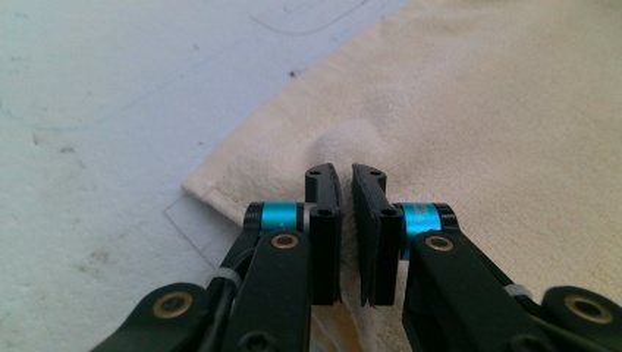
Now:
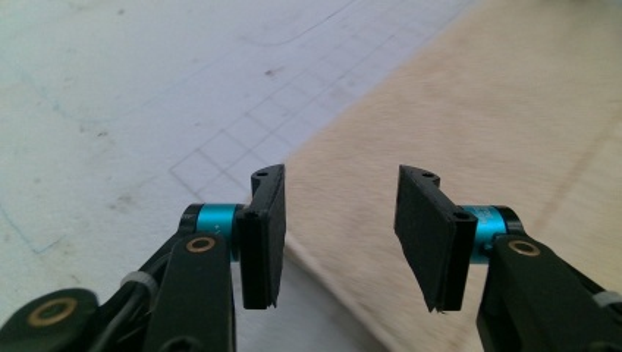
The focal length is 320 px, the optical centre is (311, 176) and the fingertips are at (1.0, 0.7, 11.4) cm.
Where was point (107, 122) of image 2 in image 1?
[74, 131]
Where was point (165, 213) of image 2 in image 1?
[157, 280]
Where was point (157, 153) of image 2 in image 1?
[146, 186]
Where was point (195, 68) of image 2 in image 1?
[196, 60]
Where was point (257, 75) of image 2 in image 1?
[276, 76]
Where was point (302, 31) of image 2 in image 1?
[331, 18]
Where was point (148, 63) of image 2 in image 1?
[133, 48]
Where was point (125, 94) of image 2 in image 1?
[99, 91]
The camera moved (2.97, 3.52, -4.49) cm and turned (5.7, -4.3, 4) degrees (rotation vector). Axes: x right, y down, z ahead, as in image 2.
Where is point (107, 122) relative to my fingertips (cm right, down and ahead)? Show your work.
Match in image 1: (74, 131)
Lens distortion: small
Without the rotation = (74, 131) rotated by (-5.7, 4.3, -4) degrees = (109, 179)
Parallax in y = 179 − 122 = 57 px
Pixels from centre = 179 − 176 = 3 px
Depth = (focal length × move down − pixels from centre × move ahead) / parallax = (320 × 3.52 − 3 × (-4.49)) / 57 = (1126.4 − (-13.47)) / 57 = 1139.87 / 57 = 20.0 cm
Right of the camera ≈ -12.9 cm
Down from the camera ≈ -3.4 cm
Offset = (right, down, depth) − fingertips = (-12.9, -3.4, 20.0) − (1.0, 0.7, 11.4) = (-13.9, -4.1, 8.6) cm
Between the fingers? no
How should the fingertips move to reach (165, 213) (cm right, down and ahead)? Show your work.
Match in image 1: (157, 280)
Lens distortion: small
Without the rotation = (157, 280) rotated by (-5.7, 4.3, -4) degrees = (189, 322)
Parallax in y = 322 − 213 = 109 px
Pixels from centre = 322 − 176 = 146 px
Depth = (focal length × move down − pixels from centre × move ahead) / parallax = (320 × 3.52 − 146 × (-4.49)) / 109 = (1126.4 − (-655.54)) / 109 = 1781.94 / 109 = 16.3 cm
Right of the camera = (x − centre x) × depth / focal length = (165 − 311) × 16.3 / 320 = -7.4 cm
Down from the camera = (y − centre y) × depth / focal length = (213 − 176) × 16.3 / 320 = 1.9 cm
Offset = (right, down, depth) − fingertips = (-7.4, 1.9, 16.3) − (1.0, 0.7, 11.4) = (-8.4, 1.2, 4.9) cm
Between the fingers? no
